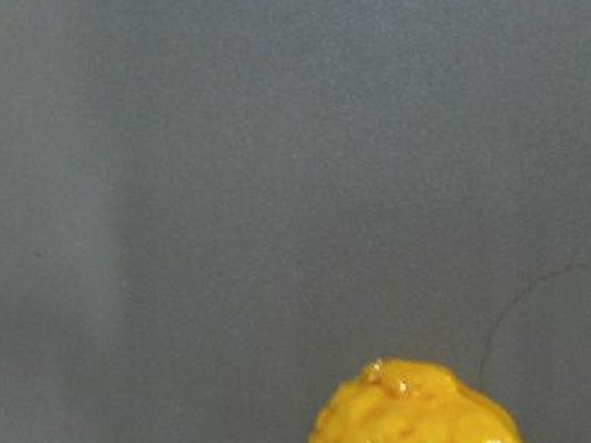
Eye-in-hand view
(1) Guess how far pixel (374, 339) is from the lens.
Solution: 16.9 centimetres
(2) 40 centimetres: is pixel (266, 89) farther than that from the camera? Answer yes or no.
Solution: No
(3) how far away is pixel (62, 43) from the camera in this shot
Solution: 17.1 centimetres
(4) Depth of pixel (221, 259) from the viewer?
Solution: 17.0 centimetres
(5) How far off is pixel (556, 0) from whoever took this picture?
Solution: 16.6 centimetres
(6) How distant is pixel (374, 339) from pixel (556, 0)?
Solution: 9.2 centimetres
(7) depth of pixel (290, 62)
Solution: 16.9 centimetres
